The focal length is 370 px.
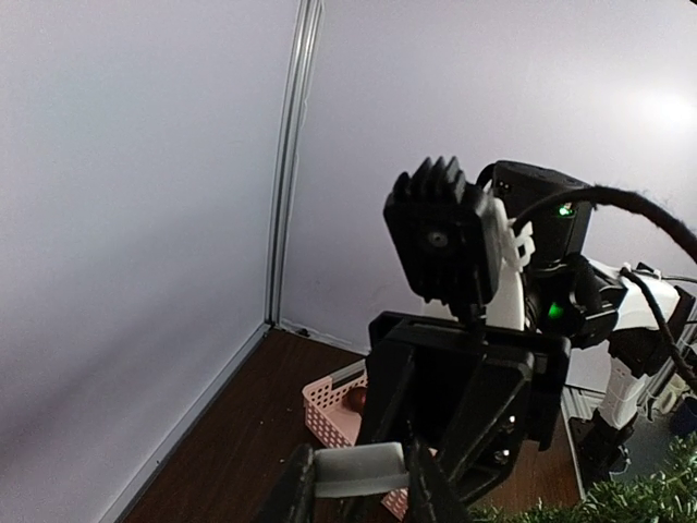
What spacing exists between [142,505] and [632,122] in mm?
1059

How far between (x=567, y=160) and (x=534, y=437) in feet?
2.056

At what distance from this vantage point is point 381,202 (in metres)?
0.723

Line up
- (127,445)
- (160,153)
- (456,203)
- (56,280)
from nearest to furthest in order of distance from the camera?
(456,203) < (56,280) < (160,153) < (127,445)

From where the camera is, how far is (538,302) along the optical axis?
0.226 m

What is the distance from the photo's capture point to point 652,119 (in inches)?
20.49

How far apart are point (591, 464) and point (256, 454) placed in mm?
639

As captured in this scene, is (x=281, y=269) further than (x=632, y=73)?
Yes

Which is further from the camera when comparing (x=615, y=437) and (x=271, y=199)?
(x=271, y=199)

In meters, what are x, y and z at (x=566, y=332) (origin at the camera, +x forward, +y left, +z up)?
(0.225, -0.145, -0.041)

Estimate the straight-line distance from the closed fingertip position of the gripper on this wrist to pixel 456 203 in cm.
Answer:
8.2

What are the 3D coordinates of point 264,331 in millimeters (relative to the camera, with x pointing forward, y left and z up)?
(834, 220, -137)

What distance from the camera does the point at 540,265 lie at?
19.7 centimetres

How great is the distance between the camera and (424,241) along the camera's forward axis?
0.413 ft

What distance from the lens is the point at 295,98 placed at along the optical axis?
2.164 feet

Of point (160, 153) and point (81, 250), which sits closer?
point (81, 250)

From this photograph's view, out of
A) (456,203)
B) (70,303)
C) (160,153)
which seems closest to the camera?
(456,203)

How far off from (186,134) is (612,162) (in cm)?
74.2

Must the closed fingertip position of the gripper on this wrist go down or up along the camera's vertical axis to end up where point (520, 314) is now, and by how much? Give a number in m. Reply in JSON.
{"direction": "up", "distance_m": 0.034}

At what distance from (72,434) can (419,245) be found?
1.484ft

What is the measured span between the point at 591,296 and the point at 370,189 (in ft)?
1.805

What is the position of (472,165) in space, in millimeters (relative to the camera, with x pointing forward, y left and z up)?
(655, -217, 205)

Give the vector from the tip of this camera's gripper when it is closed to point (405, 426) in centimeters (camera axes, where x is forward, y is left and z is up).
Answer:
(5.7, -2.0, -1.4)

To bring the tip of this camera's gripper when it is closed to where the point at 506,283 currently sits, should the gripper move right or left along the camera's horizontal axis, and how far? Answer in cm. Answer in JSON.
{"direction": "right", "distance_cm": 6.3}

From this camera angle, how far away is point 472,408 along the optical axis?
0.414 feet

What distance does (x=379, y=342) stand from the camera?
170mm

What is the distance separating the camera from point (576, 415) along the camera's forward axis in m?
0.698
